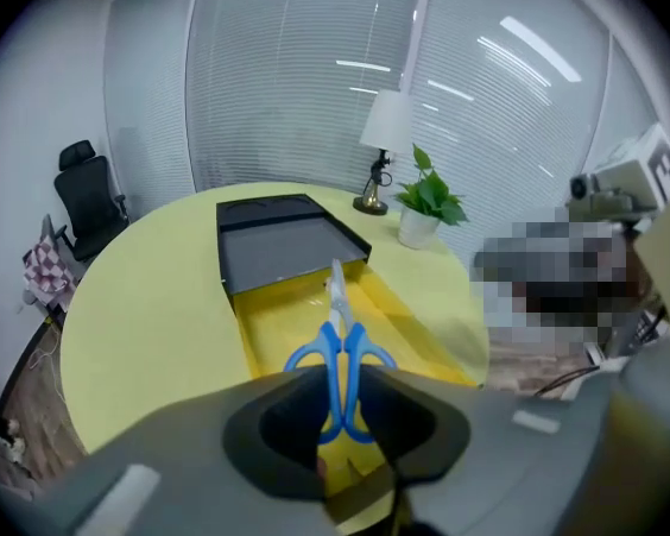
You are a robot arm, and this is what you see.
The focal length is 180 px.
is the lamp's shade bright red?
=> no, the lamp's shade is white.
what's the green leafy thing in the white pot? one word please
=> plant
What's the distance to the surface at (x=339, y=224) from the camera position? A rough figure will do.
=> About 12 inches.
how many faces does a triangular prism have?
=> five faces
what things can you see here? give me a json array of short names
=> ["scissors", "box", "round table", "lamp", "potted plant", "office chair", "checkered cloth", "window blinds", "gripper"]
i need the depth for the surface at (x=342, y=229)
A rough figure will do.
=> About 12 inches.
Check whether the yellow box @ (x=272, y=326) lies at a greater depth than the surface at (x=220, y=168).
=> Nope.
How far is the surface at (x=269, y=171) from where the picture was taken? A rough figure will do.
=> About 32 inches.
